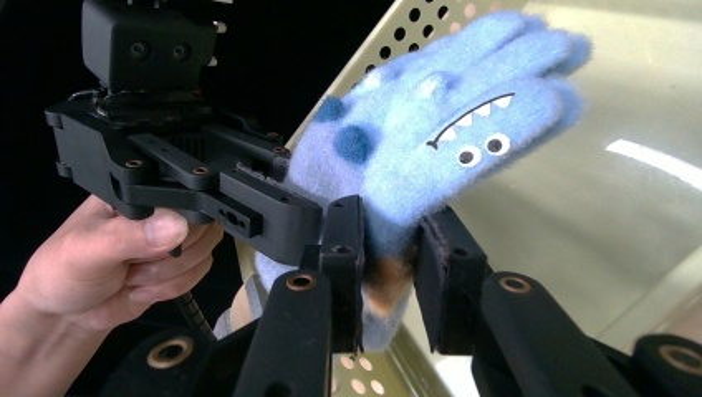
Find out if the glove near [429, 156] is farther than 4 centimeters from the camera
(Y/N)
Y
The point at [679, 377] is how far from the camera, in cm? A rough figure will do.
5 centimeters
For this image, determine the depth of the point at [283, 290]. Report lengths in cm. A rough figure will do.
6 centimeters
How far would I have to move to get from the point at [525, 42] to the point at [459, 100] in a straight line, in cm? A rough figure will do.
2 centimeters
